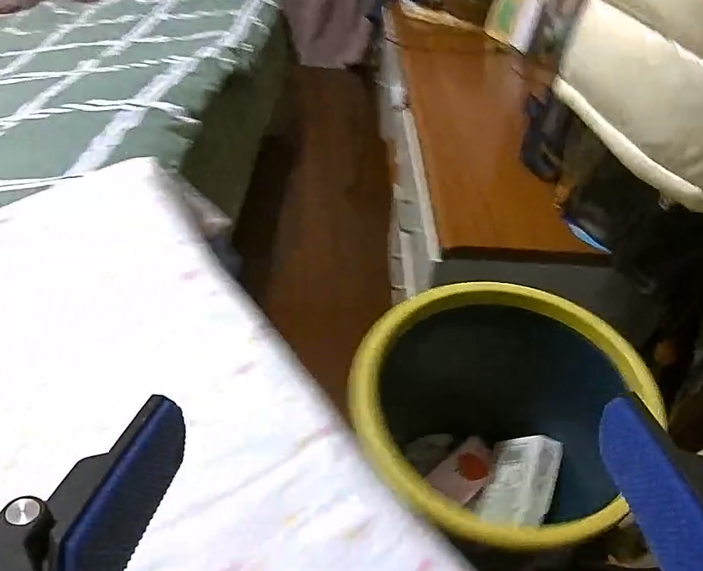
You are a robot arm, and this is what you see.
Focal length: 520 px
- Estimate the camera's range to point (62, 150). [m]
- Approx. 0.793 m
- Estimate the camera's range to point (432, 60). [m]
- Approx. 1.293 m
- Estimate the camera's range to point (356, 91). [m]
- Approx. 2.601 m
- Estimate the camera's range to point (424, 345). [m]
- Approx. 0.429 m
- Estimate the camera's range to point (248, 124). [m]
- Approx. 1.395 m
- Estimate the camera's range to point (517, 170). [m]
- Approx. 0.850 m
